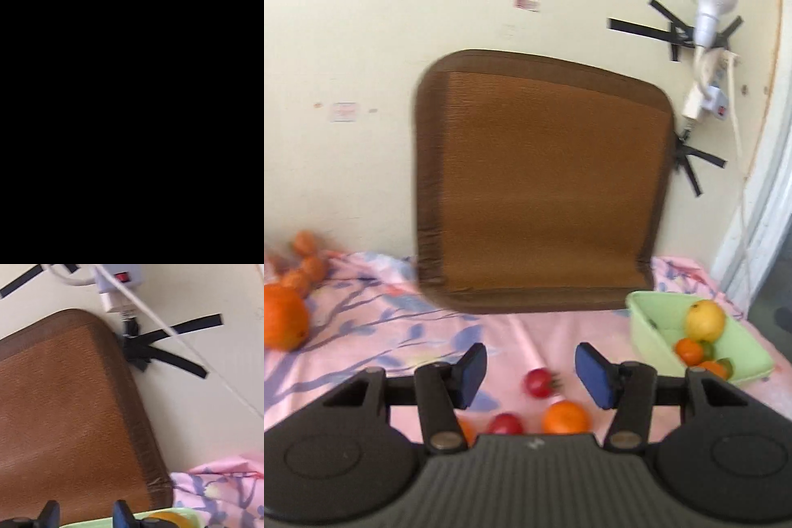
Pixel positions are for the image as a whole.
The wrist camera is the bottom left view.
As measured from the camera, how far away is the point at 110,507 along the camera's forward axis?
16.87 inches

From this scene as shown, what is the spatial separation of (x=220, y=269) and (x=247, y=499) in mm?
363

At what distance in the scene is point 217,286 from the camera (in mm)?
457

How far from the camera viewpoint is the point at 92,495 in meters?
0.44

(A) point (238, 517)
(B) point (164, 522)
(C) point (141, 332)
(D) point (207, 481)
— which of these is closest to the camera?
(B) point (164, 522)

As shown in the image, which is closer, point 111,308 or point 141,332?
point 111,308

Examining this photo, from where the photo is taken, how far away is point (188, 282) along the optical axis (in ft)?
1.50

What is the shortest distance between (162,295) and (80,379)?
0.19m

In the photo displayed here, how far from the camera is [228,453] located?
46.2 cm

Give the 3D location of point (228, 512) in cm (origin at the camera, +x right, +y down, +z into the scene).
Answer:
(12.3, 13.7, 33.0)

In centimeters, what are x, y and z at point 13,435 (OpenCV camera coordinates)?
(-18.6, 6.0, 44.1)

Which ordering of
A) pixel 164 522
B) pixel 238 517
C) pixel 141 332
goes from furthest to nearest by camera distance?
pixel 141 332 → pixel 238 517 → pixel 164 522

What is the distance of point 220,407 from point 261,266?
0.26 meters

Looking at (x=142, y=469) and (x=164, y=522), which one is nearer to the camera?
(x=164, y=522)

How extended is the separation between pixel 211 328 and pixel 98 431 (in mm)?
242

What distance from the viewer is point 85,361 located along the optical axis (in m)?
0.43

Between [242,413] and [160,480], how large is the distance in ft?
0.57

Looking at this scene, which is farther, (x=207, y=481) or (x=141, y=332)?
(x=141, y=332)

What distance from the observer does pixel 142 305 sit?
1.106 ft

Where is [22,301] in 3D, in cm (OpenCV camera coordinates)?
(-17.4, -16.1, 45.2)

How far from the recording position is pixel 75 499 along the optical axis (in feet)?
1.43

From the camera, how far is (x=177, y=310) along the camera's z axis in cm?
45.7

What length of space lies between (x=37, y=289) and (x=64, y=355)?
12.8 cm
